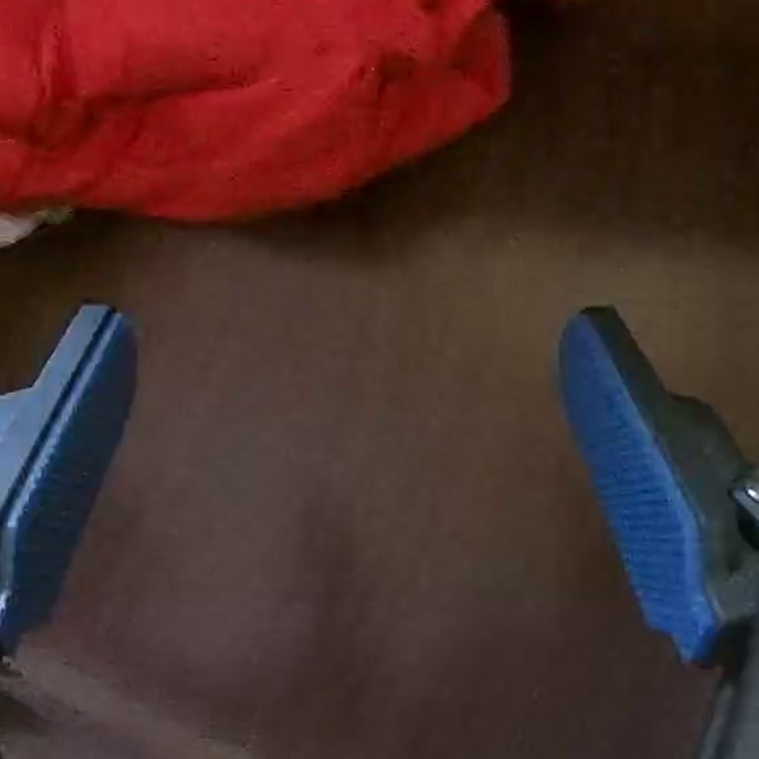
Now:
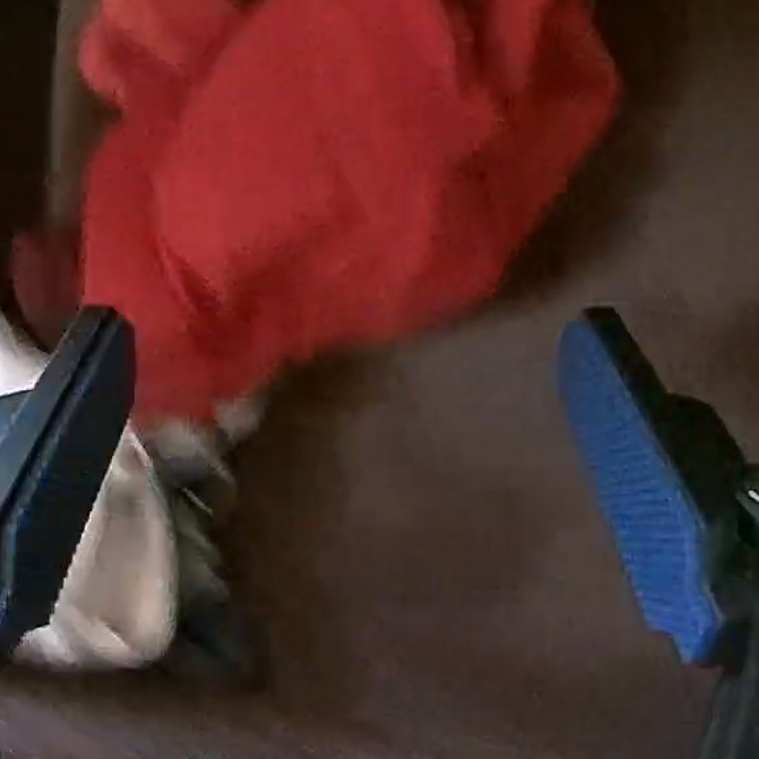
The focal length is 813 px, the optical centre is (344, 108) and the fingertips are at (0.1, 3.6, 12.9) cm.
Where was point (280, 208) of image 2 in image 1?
[194, 38]
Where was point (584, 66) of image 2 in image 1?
[483, 67]
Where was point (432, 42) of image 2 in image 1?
out of view
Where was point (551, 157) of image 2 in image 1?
[432, 115]
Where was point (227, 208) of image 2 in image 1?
[138, 22]
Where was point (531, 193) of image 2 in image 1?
[404, 135]
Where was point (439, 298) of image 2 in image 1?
[271, 185]
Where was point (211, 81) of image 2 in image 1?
out of view
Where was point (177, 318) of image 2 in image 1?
[27, 102]
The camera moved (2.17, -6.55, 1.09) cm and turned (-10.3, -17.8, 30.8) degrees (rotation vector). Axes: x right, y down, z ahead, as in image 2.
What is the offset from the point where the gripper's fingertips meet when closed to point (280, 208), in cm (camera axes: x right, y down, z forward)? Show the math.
Same point in image 1: (194, 38)
Lens distortion: small
With the camera's turn undone = (194, 38) rotated by (10.3, 17.8, -30.8) degrees = (383, -83)
Disparity in y = -83 - 208 = -291 px
Pixels from centre = -83 - 108 = -191 px
Depth = (focal length * move down - pixels from centre * move ahead) / disparity = (813 * (-6.55) - (-191) * 1.09) / (-291) = (-5325.15 - (-208.19)) / (-291) = -5116.96 / (-291) = 17.6 cm
Right of the camera = (x - centre x) * depth / focal length = (280 - 344) * 17.6 / 813 = -1.4 cm
Down from the camera = (y - centre y) * depth / focal length = (208 - 108) * 17.6 / 813 = 2.2 cm
From the fingertips = (right, down, depth) - fingertips = (-1.4, 2.2, 17.6) - (0.1, 3.6, 12.9) = (-1.5, -1.4, 4.7) cm
Between the fingers? no
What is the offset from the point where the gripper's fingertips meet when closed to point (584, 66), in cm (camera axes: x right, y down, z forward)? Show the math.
Same point in image 1: (483, 67)
Lens distortion: small
With the camera's turn undone = (483, 67) rotated by (10.3, 17.8, -30.8) degrees = (674, -237)
Disparity in y = -237 - 66 = -303 px
Pixels from centre = -237 - 108 = -345 px
Depth = (focal length * move down - pixels from centre * move ahead) / disparity = (813 * (-6.55) - (-345) * 1.09) / (-303) = (-5325.15 - (-376.05)) / (-303) = -4949.1 / (-303) = 16.3 cm
Right of the camera ~ 5.0 cm
Down from the camera ~ -0.9 cm
From the fingertips = (right, down, depth) - fingertips = (5.0, -0.9, 16.3) - (0.1, 3.6, 12.9) = (4.9, -4.5, 3.4) cm
Between the fingers? no
